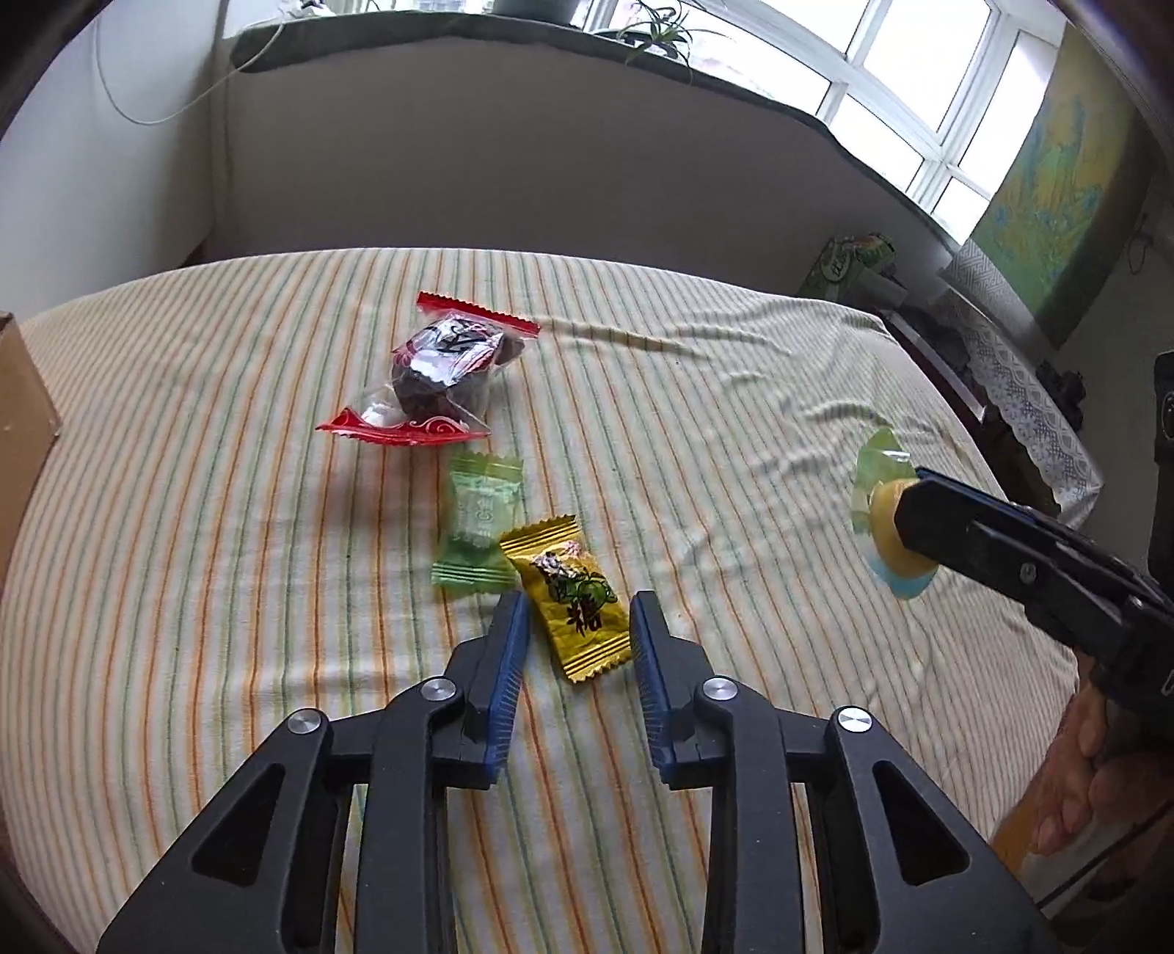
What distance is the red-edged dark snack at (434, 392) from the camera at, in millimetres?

I'd estimate 130 millimetres.

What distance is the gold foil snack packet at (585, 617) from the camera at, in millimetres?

I'd estimate 115 millimetres.

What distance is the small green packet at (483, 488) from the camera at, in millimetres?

I'd estimate 138 millimetres.

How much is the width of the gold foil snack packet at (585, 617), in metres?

About 0.020 metres.

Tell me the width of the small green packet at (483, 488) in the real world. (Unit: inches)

The small green packet at (483, 488): about 0.8 inches.

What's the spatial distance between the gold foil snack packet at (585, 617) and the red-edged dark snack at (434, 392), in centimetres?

approx 7.9 centimetres

